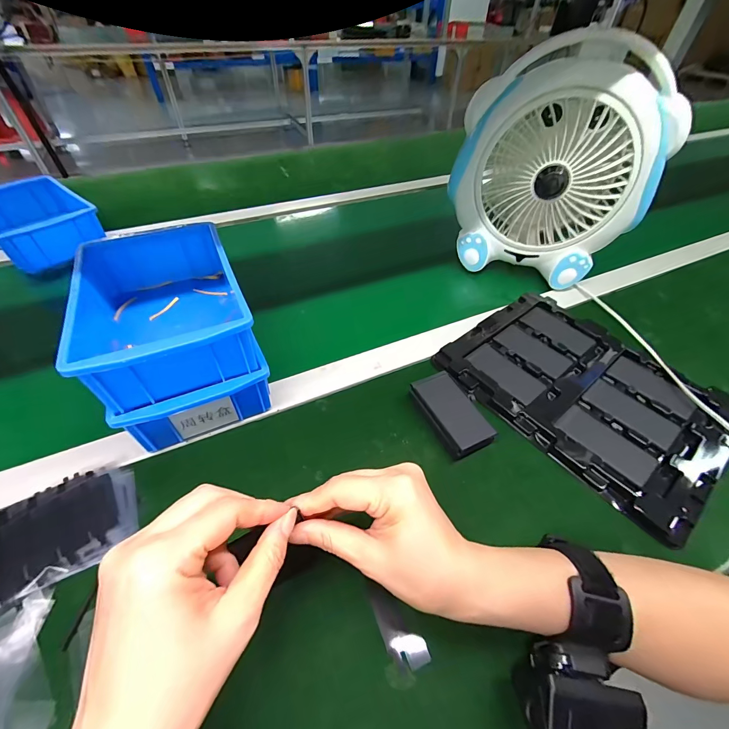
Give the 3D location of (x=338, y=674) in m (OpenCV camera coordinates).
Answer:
(-0.017, 0.204, 0.228)

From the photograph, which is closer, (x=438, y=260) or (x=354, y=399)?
(x=354, y=399)

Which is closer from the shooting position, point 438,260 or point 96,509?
point 96,509

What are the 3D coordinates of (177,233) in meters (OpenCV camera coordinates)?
(-0.209, -0.146, 0.386)

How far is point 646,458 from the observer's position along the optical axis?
1.112 ft

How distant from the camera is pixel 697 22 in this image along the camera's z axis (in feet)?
3.083

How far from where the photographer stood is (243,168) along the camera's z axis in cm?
83.8

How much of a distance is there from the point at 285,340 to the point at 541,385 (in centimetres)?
52.9

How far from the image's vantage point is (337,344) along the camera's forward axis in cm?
76.6

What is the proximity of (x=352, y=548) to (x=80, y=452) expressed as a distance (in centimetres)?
27.9

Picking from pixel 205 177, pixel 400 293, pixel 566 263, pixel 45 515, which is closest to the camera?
pixel 45 515

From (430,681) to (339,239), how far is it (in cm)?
67.3

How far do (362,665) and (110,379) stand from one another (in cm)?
26.8

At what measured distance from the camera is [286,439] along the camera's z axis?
0.355 metres

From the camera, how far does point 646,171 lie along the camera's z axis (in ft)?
1.415

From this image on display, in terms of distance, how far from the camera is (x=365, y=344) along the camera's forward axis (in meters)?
0.756

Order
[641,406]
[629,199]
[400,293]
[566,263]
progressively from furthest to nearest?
1. [400,293]
2. [566,263]
3. [629,199]
4. [641,406]

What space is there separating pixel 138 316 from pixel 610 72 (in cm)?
58.7

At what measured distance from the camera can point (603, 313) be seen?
50.1cm

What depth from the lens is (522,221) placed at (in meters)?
0.509

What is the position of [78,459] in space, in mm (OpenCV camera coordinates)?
(-259, 86, 314)

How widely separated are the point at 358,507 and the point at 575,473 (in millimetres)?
238

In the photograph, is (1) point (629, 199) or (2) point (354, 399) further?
(1) point (629, 199)
